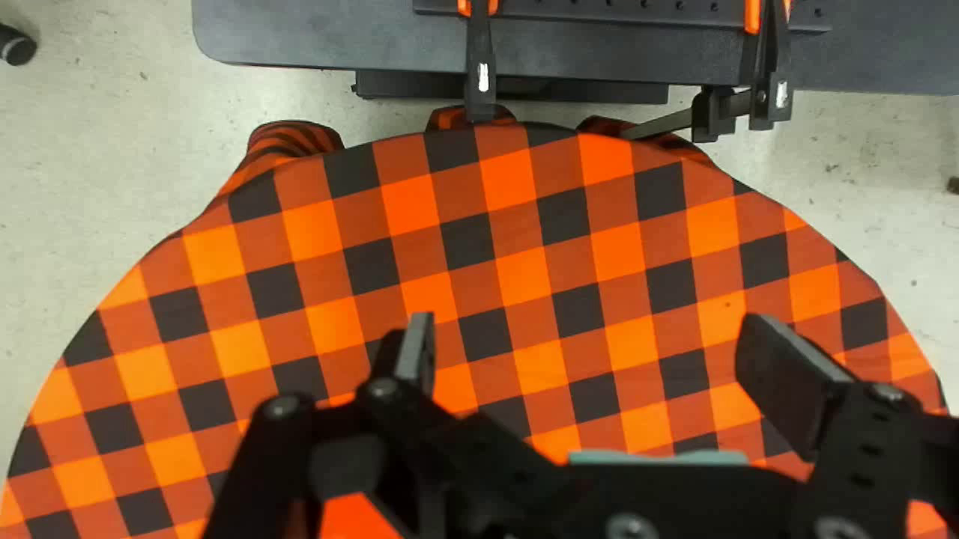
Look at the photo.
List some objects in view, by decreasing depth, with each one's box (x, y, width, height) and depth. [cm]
checkered tablecloth: [0, 110, 943, 429]; 46.2 cm
black metal clamp: [465, 0, 32, 124]; 40.5 cm

